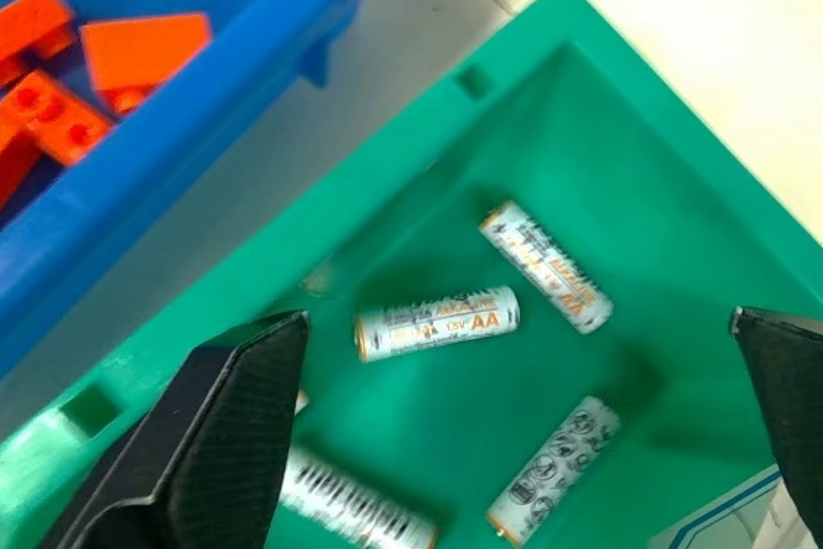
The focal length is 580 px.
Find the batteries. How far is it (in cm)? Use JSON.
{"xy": [440, 324], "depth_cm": 18.9}
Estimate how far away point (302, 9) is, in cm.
13.2
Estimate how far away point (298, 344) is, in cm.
9.3
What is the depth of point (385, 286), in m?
0.19
